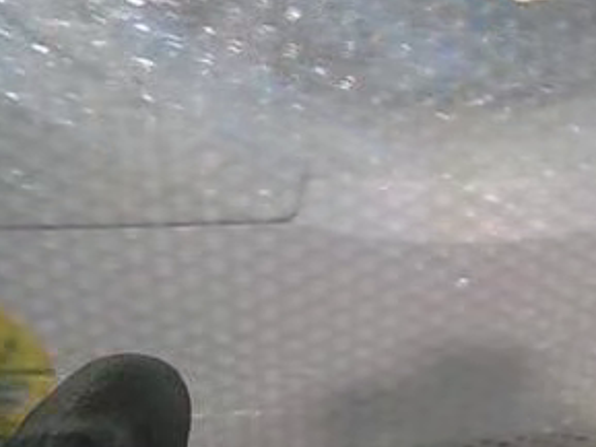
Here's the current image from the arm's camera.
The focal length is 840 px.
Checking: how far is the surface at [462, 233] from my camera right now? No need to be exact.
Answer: 30 cm
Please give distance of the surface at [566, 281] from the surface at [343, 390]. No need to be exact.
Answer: 10 cm
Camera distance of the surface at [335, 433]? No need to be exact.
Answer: 33 cm
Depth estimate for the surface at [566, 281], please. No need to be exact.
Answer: 31 cm
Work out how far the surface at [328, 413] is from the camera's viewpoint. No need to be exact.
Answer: 33 cm
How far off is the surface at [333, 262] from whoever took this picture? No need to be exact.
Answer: 30 cm
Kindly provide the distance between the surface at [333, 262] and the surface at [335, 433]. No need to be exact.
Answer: 8 cm
